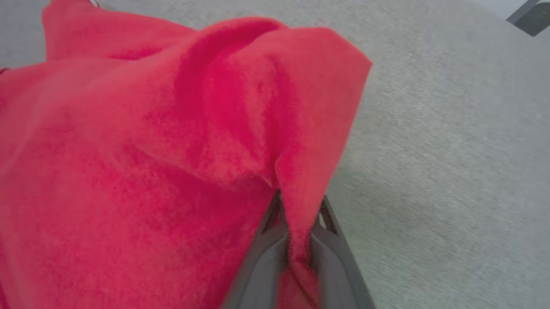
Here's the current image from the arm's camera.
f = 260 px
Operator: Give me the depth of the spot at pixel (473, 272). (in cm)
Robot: 15.5 cm.
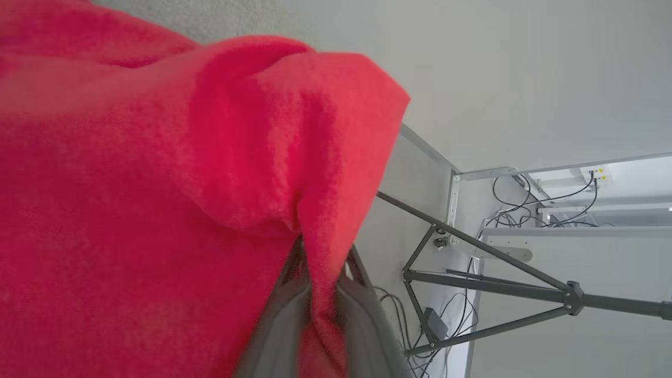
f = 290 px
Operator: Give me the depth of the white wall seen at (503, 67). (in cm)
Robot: 57.1 cm.
